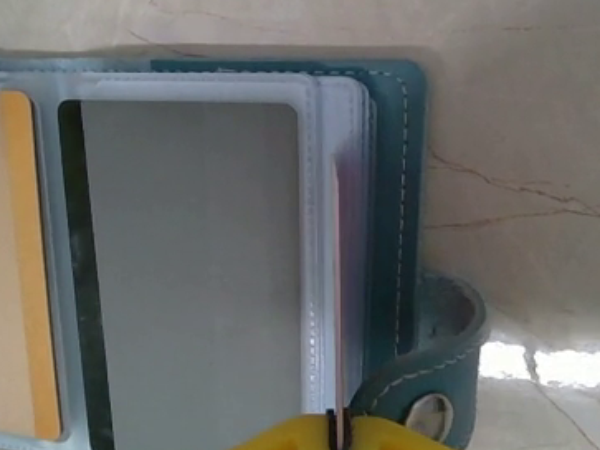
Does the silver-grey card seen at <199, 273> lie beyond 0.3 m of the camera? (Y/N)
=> N.
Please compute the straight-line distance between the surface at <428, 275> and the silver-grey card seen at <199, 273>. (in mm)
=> Best guess: 49 mm.
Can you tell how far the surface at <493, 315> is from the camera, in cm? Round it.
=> That's 13 cm.
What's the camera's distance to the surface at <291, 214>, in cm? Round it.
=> Looks like 13 cm.
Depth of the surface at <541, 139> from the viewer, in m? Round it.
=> About 0.12 m from the camera.
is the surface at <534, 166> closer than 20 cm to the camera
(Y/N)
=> Y.
